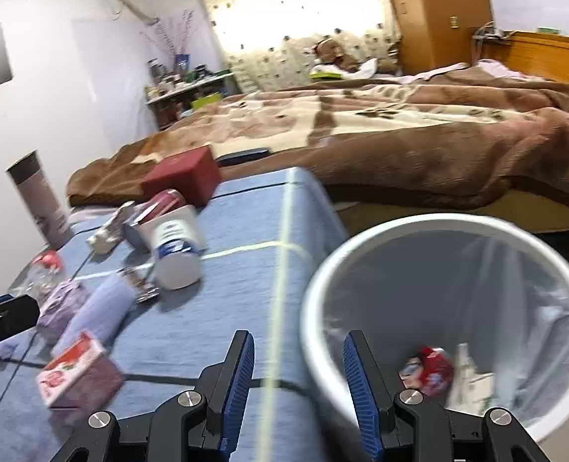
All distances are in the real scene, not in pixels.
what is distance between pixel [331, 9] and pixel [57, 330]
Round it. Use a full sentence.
The vector from pixel [331, 9] to pixel [57, 330] has a length of 2.76 meters.

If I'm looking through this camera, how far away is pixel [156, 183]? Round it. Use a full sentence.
The distance between the lens and pixel [156, 183] is 0.42 meters.

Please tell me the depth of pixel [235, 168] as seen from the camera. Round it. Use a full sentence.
Pixel [235, 168] appears at a camera distance of 0.70 meters.

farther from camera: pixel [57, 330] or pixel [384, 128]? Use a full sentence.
Of pixel [57, 330] and pixel [384, 128], the more distant from the viewpoint is pixel [384, 128].

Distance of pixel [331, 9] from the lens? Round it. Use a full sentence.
From the look of it, pixel [331, 9] is 2.07 meters from the camera.

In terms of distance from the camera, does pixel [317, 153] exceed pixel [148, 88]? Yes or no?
no

